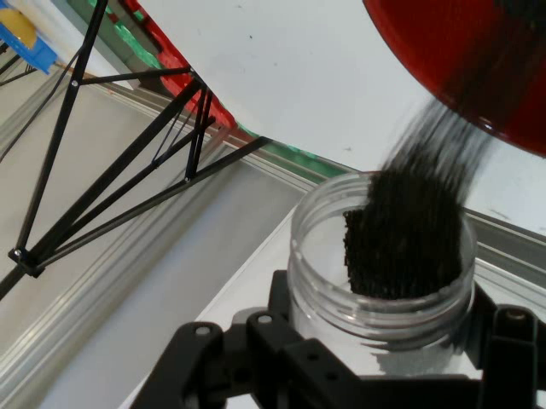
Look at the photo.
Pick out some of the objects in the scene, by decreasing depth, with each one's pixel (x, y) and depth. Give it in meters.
- blue and yellow object: [16, 30], 1.663 m
- green plastic object: [147, 57], 1.149 m
- red plastic object: [169, 56], 1.001 m
- green plastic object: [310, 161], 0.894 m
- black metal stand: [53, 246], 0.864 m
- red plastic object: [431, 38], 0.242 m

